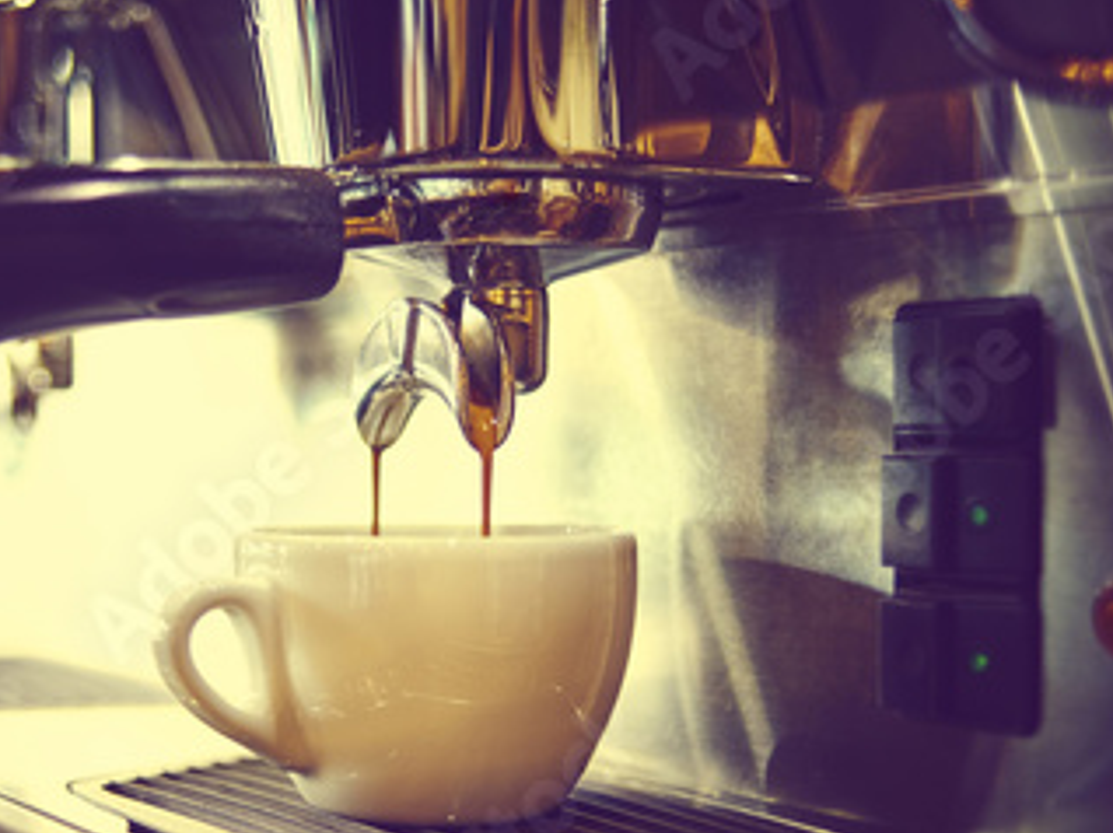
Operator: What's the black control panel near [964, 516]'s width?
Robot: about 2.8cm
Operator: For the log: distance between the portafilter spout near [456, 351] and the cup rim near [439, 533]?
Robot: about 7.0cm
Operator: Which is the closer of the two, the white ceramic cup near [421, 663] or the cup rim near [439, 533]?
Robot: the white ceramic cup
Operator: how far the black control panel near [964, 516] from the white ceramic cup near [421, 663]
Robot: about 10.2cm
